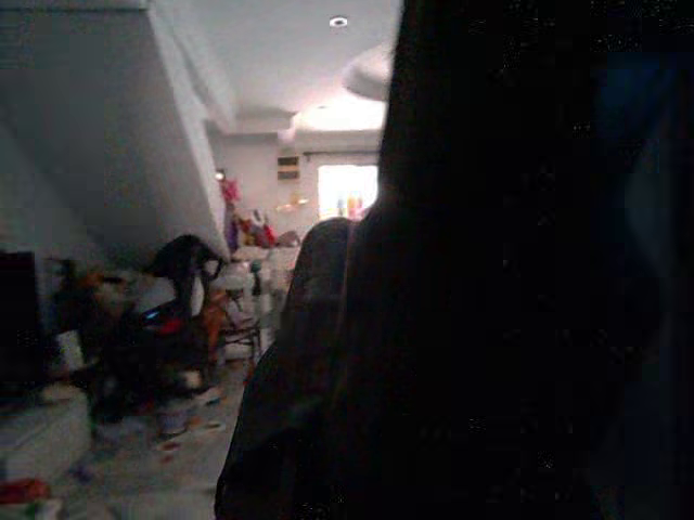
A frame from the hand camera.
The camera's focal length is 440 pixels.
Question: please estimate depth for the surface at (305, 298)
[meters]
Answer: 0.07

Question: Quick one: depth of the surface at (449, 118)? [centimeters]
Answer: 5

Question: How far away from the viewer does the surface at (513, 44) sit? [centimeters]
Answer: 4

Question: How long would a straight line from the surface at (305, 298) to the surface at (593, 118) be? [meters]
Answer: 0.05

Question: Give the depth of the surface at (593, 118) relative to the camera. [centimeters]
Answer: 5

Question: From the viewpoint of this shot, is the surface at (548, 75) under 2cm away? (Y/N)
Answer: N

